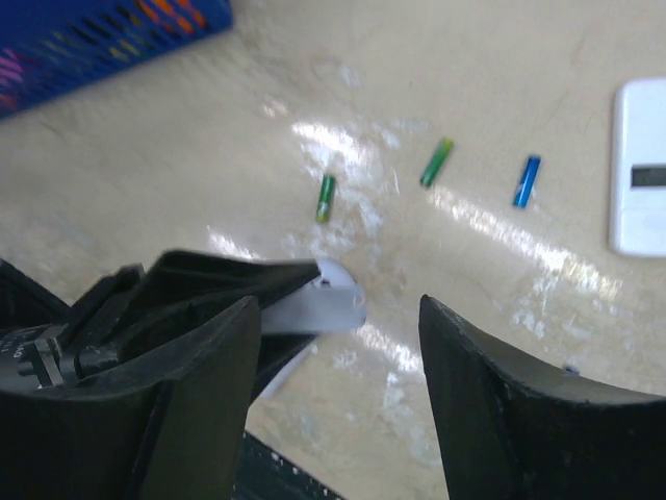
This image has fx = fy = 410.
Should the robot move its gripper left or right to get away from the blue battery located at (533, 164)? -> left
If the robot's other arm moved the green battery located at (444, 146) into line with this gripper, toward which side of the image would it move it? -> left
